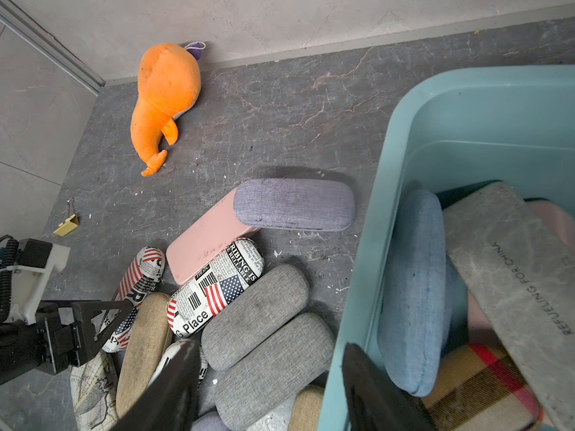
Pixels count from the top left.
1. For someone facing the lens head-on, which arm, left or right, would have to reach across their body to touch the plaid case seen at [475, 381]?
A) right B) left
A)
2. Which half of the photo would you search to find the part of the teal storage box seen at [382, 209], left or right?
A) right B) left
A)
